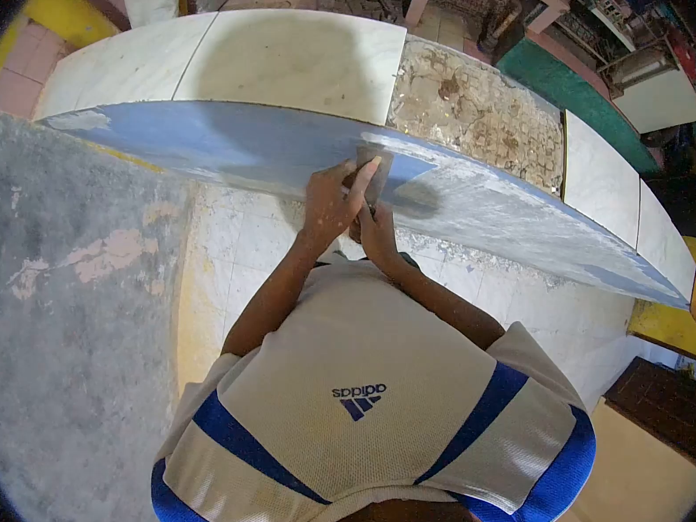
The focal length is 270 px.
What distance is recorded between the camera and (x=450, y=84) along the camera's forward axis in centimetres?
30.2

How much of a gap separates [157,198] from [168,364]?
43.58 inches

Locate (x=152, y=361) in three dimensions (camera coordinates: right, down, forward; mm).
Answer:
(-1138, 579, 1200)

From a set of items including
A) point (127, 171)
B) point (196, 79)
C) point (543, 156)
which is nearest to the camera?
point (196, 79)

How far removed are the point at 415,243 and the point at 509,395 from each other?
1415mm

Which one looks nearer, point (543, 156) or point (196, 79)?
point (196, 79)

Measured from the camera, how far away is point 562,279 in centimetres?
164.5

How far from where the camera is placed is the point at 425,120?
0.305 m

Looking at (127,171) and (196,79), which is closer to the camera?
(196,79)

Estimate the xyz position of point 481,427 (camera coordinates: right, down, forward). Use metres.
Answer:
(0.098, 0.122, 0.154)

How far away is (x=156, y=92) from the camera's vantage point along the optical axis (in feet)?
0.873

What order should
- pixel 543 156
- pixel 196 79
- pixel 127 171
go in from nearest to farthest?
pixel 196 79 < pixel 543 156 < pixel 127 171

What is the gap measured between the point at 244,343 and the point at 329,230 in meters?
0.210

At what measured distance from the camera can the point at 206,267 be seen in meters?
1.509

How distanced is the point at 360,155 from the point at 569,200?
338 millimetres

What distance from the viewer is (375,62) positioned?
0.915 feet

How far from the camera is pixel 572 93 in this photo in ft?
3.885

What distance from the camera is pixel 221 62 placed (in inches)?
10.60

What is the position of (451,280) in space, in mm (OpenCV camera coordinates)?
(633, 117, 1584)

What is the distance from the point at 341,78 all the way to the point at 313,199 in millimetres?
169

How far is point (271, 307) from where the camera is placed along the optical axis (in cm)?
37.4

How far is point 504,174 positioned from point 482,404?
30.1 cm
